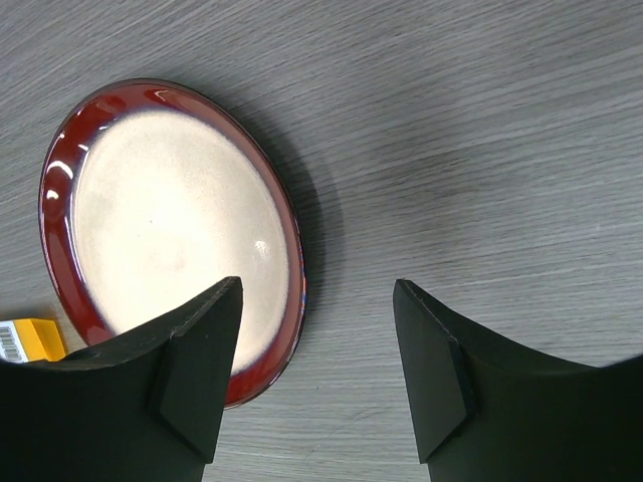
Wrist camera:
Q1. Which is closer to where the photo was taken from, the spot at pixel (x=288, y=401) or the spot at pixel (x=617, y=21)? Answer in a sentence.
A1. The spot at pixel (x=617, y=21) is closer to the camera.

Q2. What is the depth value of the spot at pixel (x=444, y=406)? Tell me briefly.
A2. About 3.4 inches from the camera.

Q3. Work out how far the spot at pixel (x=100, y=172) is from the spot at pixel (x=431, y=147). Answer in a sentence.
A3. That's roughly 8.0 inches.

Q4. depth of the spot at pixel (x=431, y=147)
Tell me briefly.
A4. Depth: 7.2 inches.

Q5. Along the viewing direction, how far away is the spot at pixel (x=386, y=413)? Tell me briefly.
A5. 8.8 inches or so.

Q6. Give me the depth of the spot at pixel (x=100, y=172). Tell me briefly.
A6. Estimated at 9.8 inches.

Q7. What distance separates the spot at pixel (x=210, y=371) from the camera? Tell me briefly.
A7. Looks like 4.3 inches.

